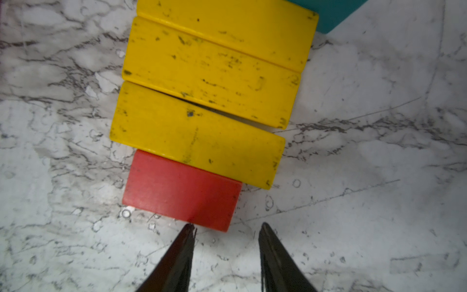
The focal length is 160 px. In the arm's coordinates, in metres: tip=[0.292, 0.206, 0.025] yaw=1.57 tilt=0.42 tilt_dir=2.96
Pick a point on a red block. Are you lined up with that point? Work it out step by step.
Red block: at (177, 191)
Where the gripper would land: (227, 222)
Gap right in the picture: about -0.029 m
Gap up in the picture: about 0.026 m
Picture right, in the arm's axes = (cos(yaw), sin(yaw)) = (cos(1.57), sin(1.57)) = (0.001, 1.000)
Picture up, in the arm's axes = (-sin(yaw), cos(yaw)) = (-1.000, 0.001)
Move = gap right * picture right + gap up * picture up = -0.029 * (0.001, 1.000) + 0.026 * (-1.000, 0.001) = (-0.026, -0.029) m
New position = tip + move = (0.292, 0.206) + (-0.026, -0.029) = (0.266, 0.177) m
Length of the move = sqrt((-0.026)^2 + (-0.029)^2) = 0.039 m
Lined up (within 0.02 m)? 0.039 >= 0.02, so no
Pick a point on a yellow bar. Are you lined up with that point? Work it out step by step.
Yellow bar: at (158, 124)
Where the gripper would land: (227, 222)
Gap right in the picture: about -0.038 m
Gap up in the picture: about 0.059 m
Picture right, in the arm's axes = (cos(yaw), sin(yaw)) = (cos(1.57), sin(1.57)) = (0.001, 1.000)
Picture up, in the arm's axes = (-sin(yaw), cos(yaw)) = (-1.000, 0.001)
Move = gap right * picture right + gap up * picture up = -0.038 * (0.001, 1.000) + 0.059 * (-1.000, 0.001) = (-0.059, -0.038) m
New position = tip + move = (0.292, 0.206) + (-0.059, -0.038) = (0.233, 0.168) m
Length of the move = sqrt((-0.059)^2 + (-0.038)^2) = 0.070 m
Lined up (within 0.02 m)? 0.070 >= 0.02, so no
